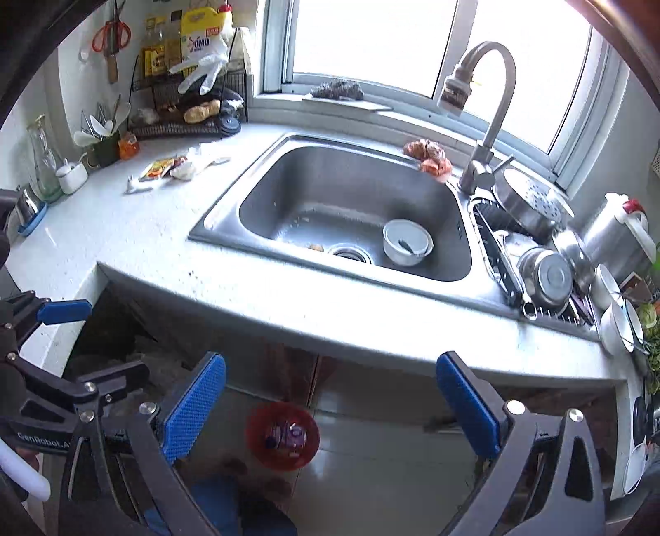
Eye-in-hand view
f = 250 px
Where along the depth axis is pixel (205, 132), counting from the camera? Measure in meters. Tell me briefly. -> About 0.529 m from the camera.
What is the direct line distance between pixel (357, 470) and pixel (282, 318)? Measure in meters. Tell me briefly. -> approx 0.858 m
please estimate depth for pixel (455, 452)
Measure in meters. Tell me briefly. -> 0.800 m or so.
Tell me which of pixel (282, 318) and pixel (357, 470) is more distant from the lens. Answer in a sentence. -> I'd go with pixel (357, 470).
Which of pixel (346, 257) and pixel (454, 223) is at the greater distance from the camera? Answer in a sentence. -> Pixel (346, 257) is further.
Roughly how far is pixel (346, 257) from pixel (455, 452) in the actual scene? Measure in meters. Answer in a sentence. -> My estimate is 0.973 m.
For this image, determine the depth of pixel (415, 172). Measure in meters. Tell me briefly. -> Somewhere near 0.523 m.
